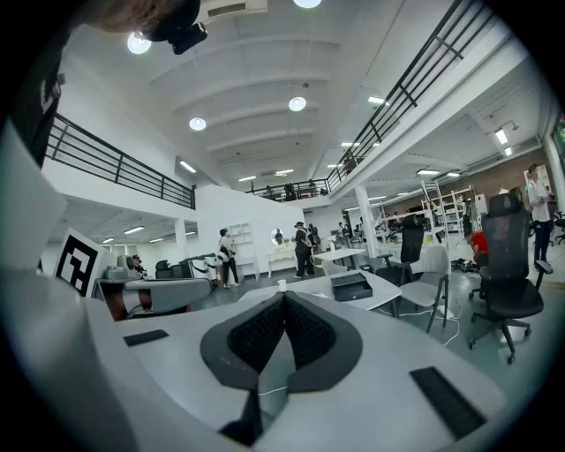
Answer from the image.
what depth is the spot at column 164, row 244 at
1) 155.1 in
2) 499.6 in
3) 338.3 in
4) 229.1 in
4
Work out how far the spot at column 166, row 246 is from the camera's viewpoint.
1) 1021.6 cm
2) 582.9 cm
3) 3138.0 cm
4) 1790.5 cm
2
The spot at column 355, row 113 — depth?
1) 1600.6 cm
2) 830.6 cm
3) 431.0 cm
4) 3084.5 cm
3
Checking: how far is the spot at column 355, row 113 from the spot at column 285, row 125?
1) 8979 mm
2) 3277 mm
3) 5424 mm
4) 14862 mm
2
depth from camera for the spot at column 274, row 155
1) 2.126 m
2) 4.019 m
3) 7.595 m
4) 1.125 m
3
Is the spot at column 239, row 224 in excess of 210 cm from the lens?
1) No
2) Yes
2
